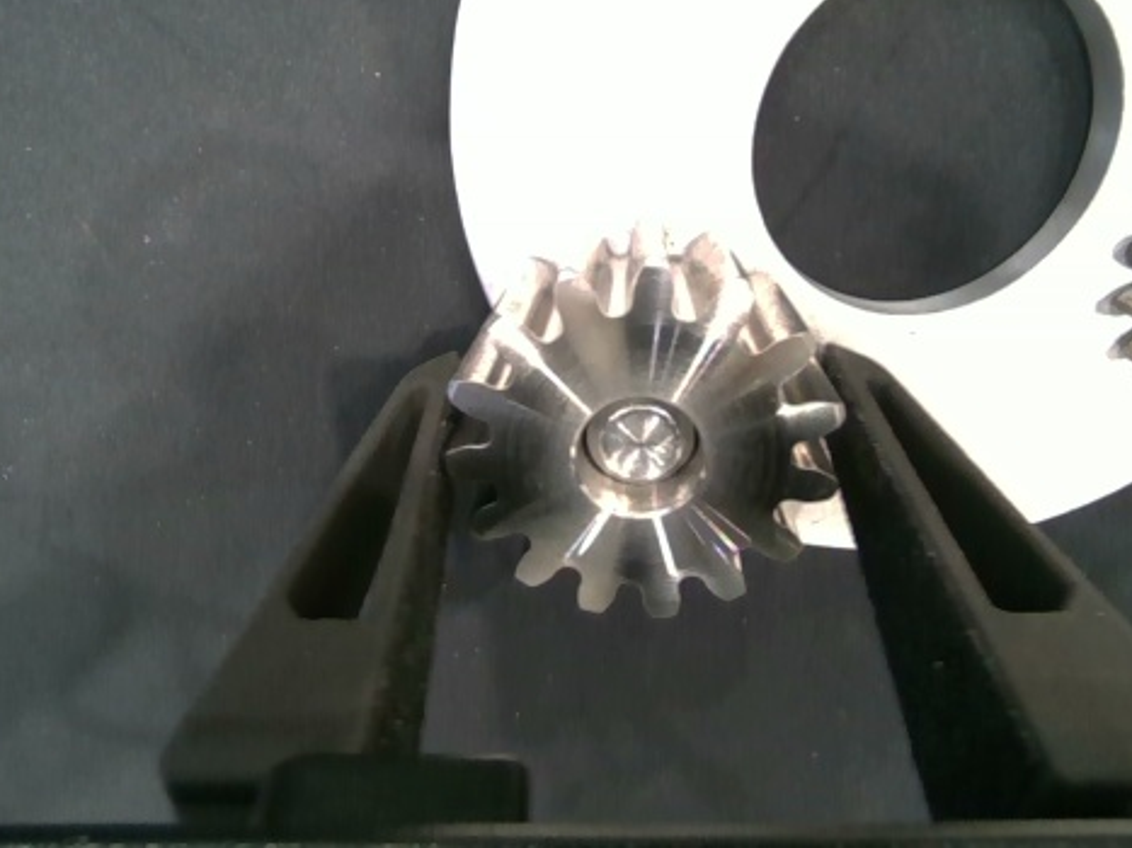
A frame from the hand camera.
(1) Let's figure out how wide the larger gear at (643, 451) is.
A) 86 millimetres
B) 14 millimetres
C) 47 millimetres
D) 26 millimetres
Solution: C
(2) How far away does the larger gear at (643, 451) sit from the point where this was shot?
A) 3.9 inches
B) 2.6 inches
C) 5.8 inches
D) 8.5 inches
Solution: A
